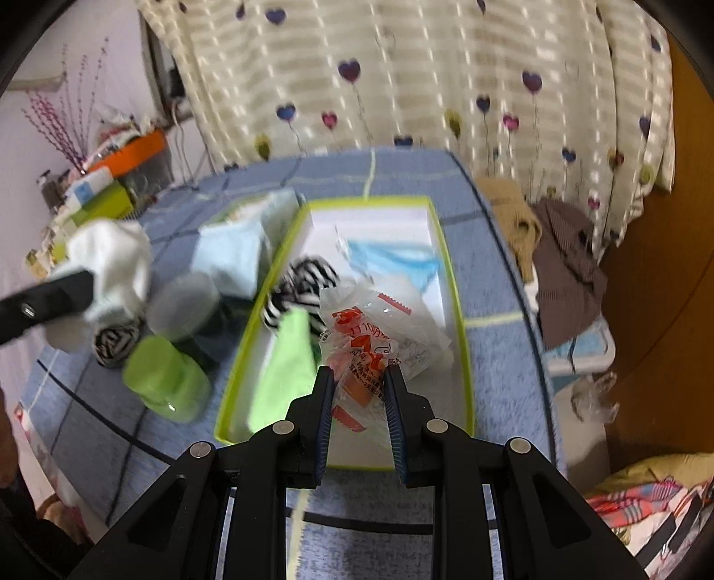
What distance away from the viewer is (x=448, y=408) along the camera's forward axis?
0.160 m

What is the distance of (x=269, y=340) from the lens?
0.215 m

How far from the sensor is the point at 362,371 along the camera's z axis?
0.114 metres

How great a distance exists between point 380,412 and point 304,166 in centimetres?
54.2

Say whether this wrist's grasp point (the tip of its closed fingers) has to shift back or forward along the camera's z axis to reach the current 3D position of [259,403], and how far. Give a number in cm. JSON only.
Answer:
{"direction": "forward", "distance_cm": 3.5}

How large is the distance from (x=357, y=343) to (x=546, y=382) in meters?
0.153

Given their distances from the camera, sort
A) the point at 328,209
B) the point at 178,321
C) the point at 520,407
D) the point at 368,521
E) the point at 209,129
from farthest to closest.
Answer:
the point at 209,129 > the point at 328,209 > the point at 178,321 > the point at 520,407 > the point at 368,521

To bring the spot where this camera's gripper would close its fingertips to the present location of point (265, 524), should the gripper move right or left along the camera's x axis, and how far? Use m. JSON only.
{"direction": "left", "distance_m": 0.021}

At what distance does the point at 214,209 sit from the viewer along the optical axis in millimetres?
446

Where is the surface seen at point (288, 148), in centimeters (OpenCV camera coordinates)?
(-16.4, -37.9, 58.0)

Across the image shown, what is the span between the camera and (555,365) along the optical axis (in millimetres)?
508

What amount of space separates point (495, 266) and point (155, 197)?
34.41 inches

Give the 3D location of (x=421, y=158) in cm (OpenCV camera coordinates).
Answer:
(13.0, -29.3, 48.8)

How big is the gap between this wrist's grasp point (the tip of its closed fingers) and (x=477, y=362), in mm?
108

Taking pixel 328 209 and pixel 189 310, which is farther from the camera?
pixel 328 209

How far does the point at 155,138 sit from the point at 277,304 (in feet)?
2.841

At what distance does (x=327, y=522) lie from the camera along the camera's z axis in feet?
0.416

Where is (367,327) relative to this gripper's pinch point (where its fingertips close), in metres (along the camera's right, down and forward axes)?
(0.004, -0.025, 0.000)

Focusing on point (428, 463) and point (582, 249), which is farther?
point (582, 249)

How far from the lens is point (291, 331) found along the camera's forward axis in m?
0.172

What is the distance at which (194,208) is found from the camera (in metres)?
0.475

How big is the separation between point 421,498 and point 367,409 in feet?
0.264

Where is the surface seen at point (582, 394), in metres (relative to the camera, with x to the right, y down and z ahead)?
(0.851, 0.342, 0.728)

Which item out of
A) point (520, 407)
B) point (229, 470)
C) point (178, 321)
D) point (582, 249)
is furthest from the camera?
point (582, 249)

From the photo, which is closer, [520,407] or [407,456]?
[407,456]

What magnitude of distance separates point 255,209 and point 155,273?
0.220 m

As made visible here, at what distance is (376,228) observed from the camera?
0.322 metres
